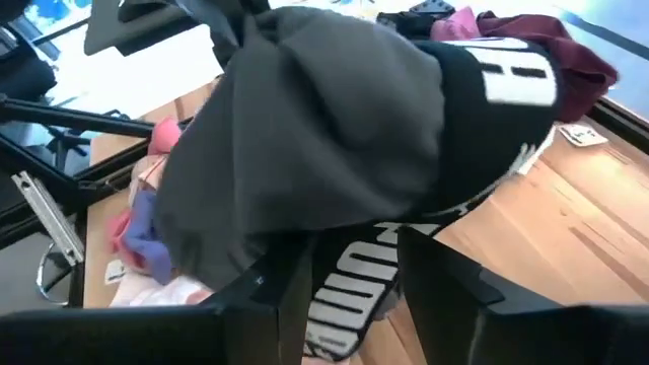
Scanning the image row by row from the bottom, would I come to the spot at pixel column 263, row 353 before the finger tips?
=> yes
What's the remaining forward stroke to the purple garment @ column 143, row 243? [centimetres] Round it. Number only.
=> 26
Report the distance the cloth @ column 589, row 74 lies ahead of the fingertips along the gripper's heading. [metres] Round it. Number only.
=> 0.30
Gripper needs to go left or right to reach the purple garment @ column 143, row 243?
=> left
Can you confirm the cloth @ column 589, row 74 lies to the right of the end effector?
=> yes
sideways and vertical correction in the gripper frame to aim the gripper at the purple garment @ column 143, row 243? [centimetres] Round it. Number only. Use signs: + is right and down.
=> (-25, 16)
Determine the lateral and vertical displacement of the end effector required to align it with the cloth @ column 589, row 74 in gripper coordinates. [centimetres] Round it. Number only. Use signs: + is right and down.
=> (29, -4)
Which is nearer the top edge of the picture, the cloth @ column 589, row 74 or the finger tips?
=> the cloth @ column 589, row 74
